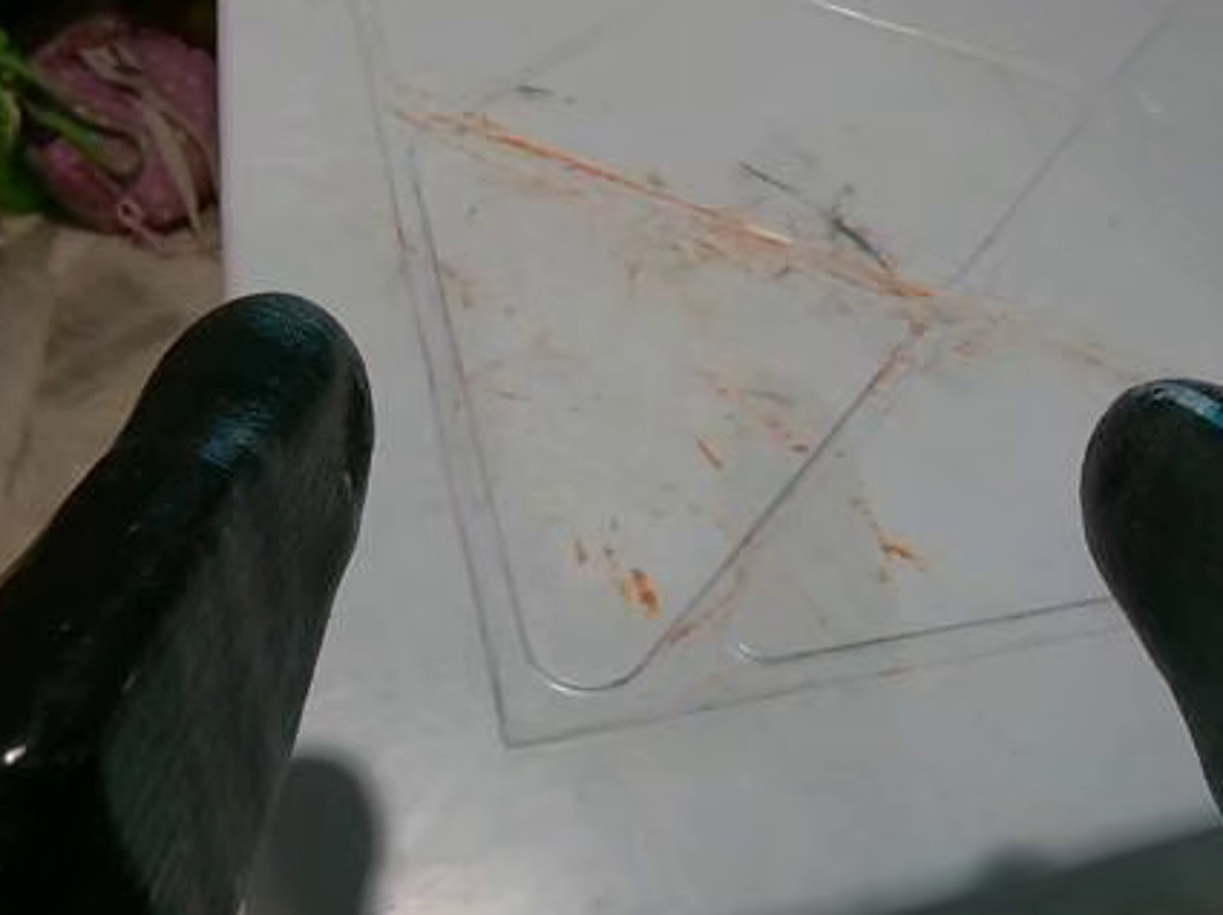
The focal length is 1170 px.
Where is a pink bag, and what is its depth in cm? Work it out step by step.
Location: (139, 176)
Endpoints: (125, 18), (125, 231)
Span in the image = 231 - 18 = 213 px
Physical span ≈ 22.1 cm
Depth = focal length * physical span / span in the image = 1170 * 22.1 / 213 = 121.4 cm
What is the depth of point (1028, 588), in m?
0.17
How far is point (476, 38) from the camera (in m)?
0.28
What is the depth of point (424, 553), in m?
0.16
